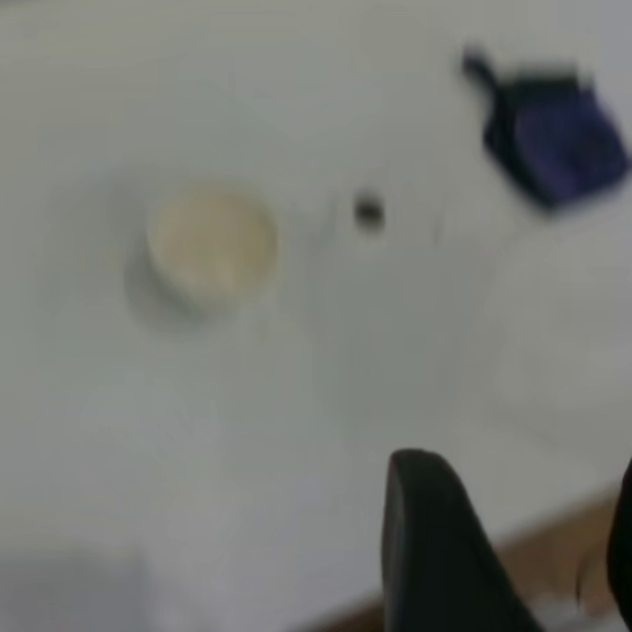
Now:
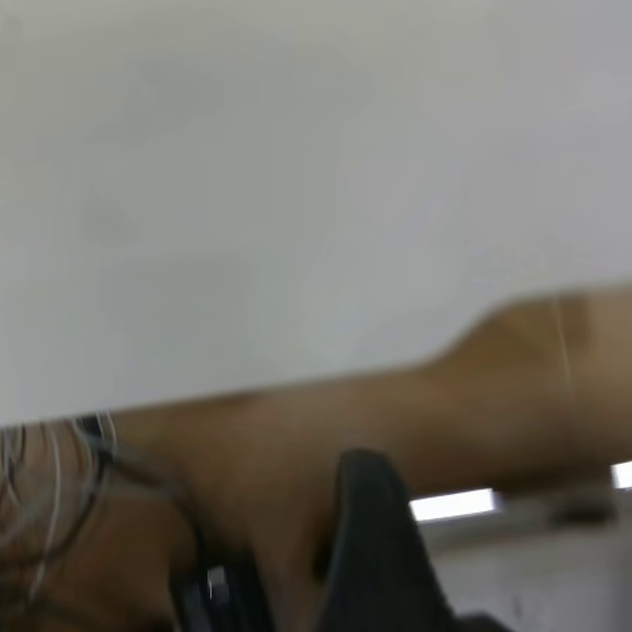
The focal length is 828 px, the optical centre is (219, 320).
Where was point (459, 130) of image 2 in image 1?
[221, 535]
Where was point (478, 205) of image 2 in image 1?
[247, 588]
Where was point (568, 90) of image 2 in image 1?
[288, 488]
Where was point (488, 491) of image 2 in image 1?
out of view
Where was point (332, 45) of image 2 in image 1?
[119, 494]
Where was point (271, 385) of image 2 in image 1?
out of view
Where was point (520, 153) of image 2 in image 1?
[267, 542]
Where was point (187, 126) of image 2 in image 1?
[22, 583]
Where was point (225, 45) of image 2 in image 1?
[40, 513]
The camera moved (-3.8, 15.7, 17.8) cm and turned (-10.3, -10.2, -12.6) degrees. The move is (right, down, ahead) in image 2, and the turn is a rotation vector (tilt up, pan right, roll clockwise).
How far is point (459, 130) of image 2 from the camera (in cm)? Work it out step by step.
Same point in image 1: (221, 535)
Lens distortion: small
Corrected for the turn = (221, 535) rotated by (10.3, 10.2, 12.6) degrees = (337, 395)
Parallax in y = 395 - 130 = 265 px
Pixels from centre = 395 - 320 = 75 px
Depth = (focal length * move down - pixels from centre * move ahead) / parallax = (828 * 15.7 - 75 * 17.8) / 265 = (12999.6 - 1335) / 265 = 11664.6 / 265 = 44.0 cm
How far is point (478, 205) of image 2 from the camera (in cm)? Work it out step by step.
Same point in image 1: (247, 588)
Lens distortion: small
Corrected for the turn = (247, 588) rotated by (10.3, 10.2, 12.6) degrees = (350, 450)
Parallax in y = 450 - 205 = 245 px
Pixels from centre = 450 - 320 = 130 px
Depth = (focal length * move down - pixels from centre * move ahead) / parallax = (828 * 15.7 - 130 * 17.8) / 245 = (12999.6 - 2314) / 245 = 10685.6 / 245 = 43.6 cm
